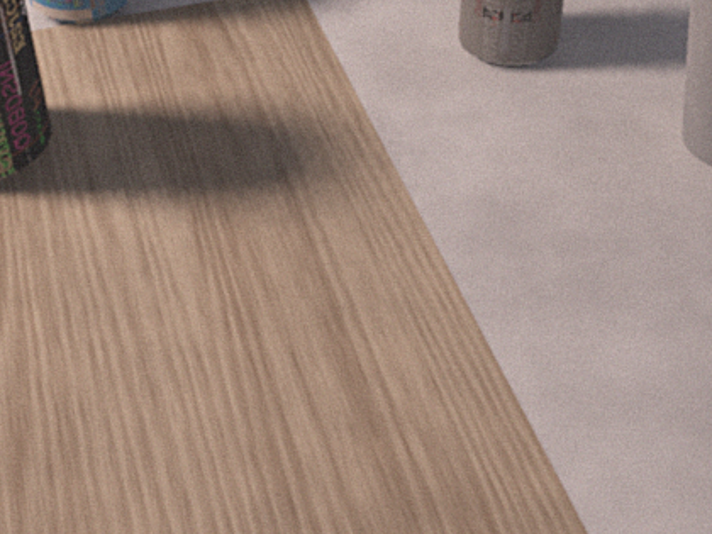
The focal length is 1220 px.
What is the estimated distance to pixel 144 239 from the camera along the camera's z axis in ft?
1.766

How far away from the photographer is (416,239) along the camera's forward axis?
1.765 ft

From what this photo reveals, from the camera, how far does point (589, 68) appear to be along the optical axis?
0.634 metres

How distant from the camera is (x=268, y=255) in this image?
0.531 m

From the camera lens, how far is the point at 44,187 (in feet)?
1.853
